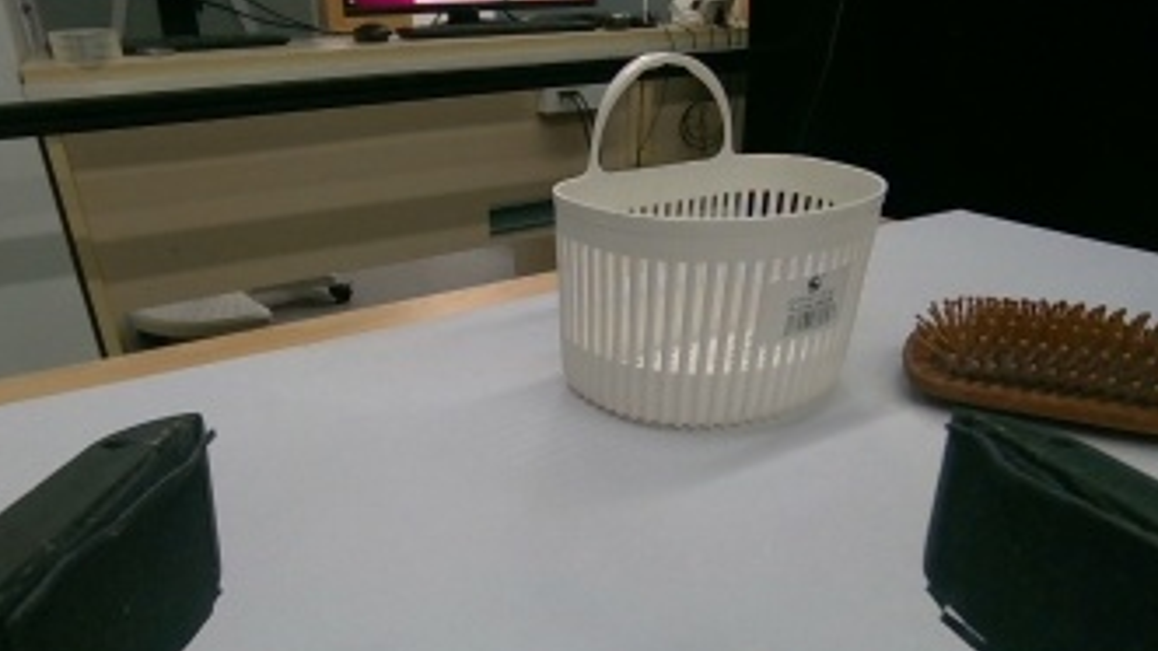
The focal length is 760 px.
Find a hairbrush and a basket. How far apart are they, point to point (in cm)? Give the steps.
Hairbrush: at (1065, 358), depth ~ 35.2 cm
Basket: at (715, 292), depth ~ 31.7 cm
Offset in the image plane ~ 17.7 cm
Depth offset = 35.2 - 31.7 = 3.5 cm
Distance = sqrt(offset in the image plane**2 + depth offset**2) = sqrt(17.7**2 + 3.5**2) = 18.0 cm
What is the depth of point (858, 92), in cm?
145.7
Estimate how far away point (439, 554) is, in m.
0.282
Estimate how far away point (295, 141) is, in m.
1.403
